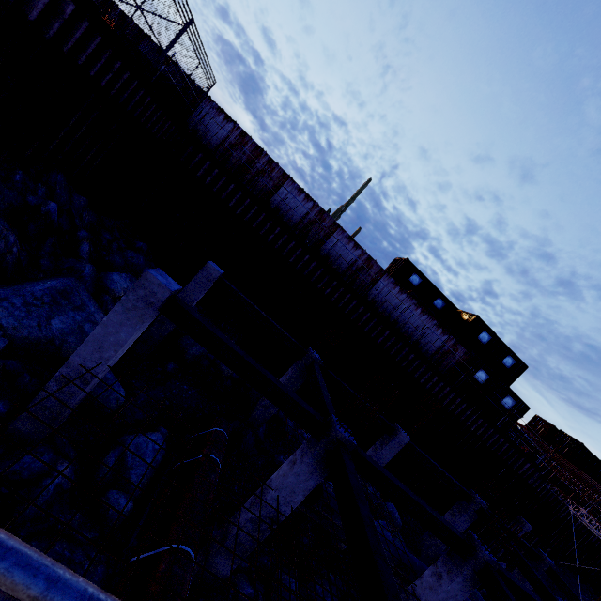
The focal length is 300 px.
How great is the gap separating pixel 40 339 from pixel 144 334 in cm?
325

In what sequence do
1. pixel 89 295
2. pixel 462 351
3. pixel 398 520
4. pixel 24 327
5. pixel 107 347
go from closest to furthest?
pixel 107 347 < pixel 24 327 < pixel 89 295 < pixel 398 520 < pixel 462 351

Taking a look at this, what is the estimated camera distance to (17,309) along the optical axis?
24.0ft

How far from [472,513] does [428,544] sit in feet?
7.86

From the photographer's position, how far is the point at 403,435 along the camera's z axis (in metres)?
12.2

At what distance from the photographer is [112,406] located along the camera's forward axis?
838 centimetres

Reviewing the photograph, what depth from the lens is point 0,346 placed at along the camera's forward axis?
655 cm

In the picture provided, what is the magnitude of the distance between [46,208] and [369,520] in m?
11.2

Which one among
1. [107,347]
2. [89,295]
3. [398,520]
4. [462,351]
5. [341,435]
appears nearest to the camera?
[107,347]

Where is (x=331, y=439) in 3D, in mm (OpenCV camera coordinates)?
(655, 2973, 6449)

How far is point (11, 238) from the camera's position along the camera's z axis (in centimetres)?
764

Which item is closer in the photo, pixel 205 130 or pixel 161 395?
pixel 161 395

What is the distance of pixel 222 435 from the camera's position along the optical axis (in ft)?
31.4

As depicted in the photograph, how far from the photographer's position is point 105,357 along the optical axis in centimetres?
582

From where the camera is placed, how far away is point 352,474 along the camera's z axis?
5492 millimetres

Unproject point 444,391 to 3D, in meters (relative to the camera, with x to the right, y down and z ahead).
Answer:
(8.24, 5.18, 17.17)

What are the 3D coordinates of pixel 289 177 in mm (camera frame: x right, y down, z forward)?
(-614, -6965, 17078)

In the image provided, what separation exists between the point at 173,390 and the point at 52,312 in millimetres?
4400

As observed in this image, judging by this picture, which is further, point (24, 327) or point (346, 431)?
point (24, 327)

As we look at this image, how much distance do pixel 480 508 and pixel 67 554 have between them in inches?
584

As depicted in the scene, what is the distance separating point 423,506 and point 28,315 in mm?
10715

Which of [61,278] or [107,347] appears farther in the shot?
[61,278]

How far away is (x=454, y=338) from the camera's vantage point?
1941cm
